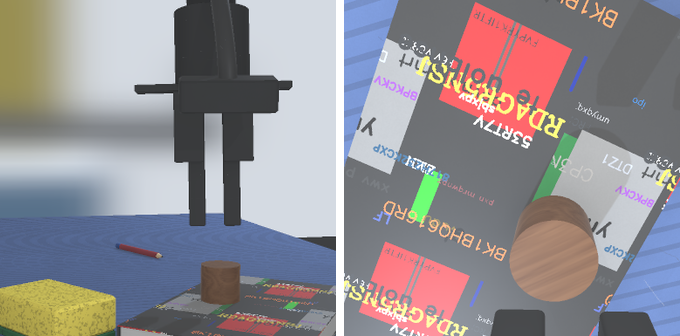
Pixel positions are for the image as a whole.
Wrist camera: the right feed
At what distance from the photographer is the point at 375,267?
17.4 centimetres

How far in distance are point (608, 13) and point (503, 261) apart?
0.114m

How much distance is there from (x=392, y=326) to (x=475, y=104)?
0.114 meters

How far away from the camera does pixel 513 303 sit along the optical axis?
0.561 ft

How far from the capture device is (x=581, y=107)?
5.80 inches

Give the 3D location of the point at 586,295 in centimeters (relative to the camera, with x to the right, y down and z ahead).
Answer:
(3.5, 6.0, 16.6)

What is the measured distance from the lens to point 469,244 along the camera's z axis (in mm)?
166

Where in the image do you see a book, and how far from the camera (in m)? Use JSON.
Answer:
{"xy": [497, 141], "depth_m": 0.154}

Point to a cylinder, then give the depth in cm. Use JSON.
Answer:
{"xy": [553, 249], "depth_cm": 13.1}

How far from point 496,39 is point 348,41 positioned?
70 mm

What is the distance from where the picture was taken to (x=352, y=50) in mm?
170

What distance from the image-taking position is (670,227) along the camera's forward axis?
17.3 centimetres

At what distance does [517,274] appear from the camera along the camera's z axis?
0.134 metres

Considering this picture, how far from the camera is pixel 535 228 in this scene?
0.130 meters

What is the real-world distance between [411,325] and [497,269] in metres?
0.052

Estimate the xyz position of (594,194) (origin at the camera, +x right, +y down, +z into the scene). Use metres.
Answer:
(0.036, 0.011, 0.155)
